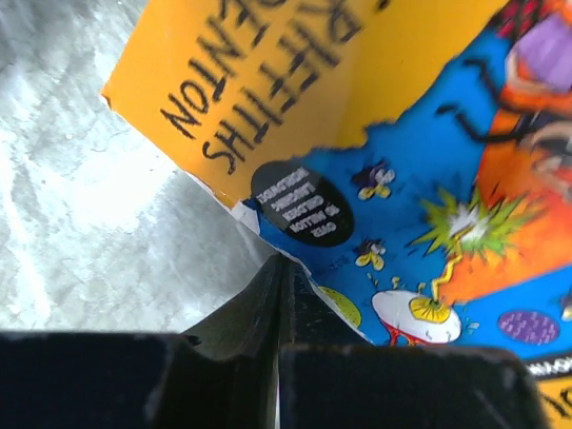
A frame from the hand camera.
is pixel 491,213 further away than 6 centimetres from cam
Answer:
Yep
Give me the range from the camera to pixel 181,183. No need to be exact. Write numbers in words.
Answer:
Fourteen centimetres
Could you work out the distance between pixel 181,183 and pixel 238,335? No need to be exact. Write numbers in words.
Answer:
Eight centimetres
